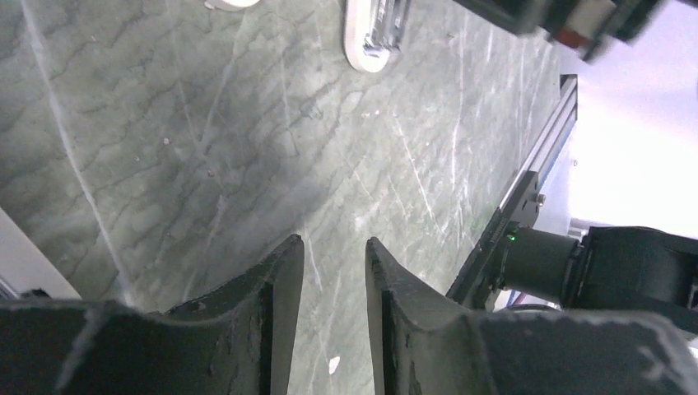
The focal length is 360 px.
Q1. What is the depth separation between the spot at (122, 99) and the spot at (570, 69), the farther of the two? Measure in cm. Answer in JSON.
A1. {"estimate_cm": 37.3}

Q2. What is the depth separation between the spot at (75, 237) and the spot at (325, 327), the farther of the two? Measure in cm. Answer in JSON.
A2. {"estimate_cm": 8.8}

Q3. What is the depth separation between the spot at (399, 119) and the spot at (430, 174), the farther of the two? Measure in cm. Answer in JSON.
A3. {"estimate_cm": 3.7}

Q4. How far off is the spot at (313, 140) from whoever took this picture? Measure in cm. Answer in JSON.
A4. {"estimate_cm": 16.0}

Q5. Next, the distance between the spot at (430, 174) and the spot at (75, 237). Measure in cm. Answer in JSON.
A5. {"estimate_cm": 19.7}

Q6. If you stretched a string from the spot at (313, 140) straight to the spot at (399, 119), how long would it be? Measure in cm. Answer in JSON.
A6. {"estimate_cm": 6.6}

Q7. What is the Euclidean distance between the spot at (570, 69) and the spot at (122, 99)? Measure in cm. Answer in JSON.
A7. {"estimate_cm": 54.4}

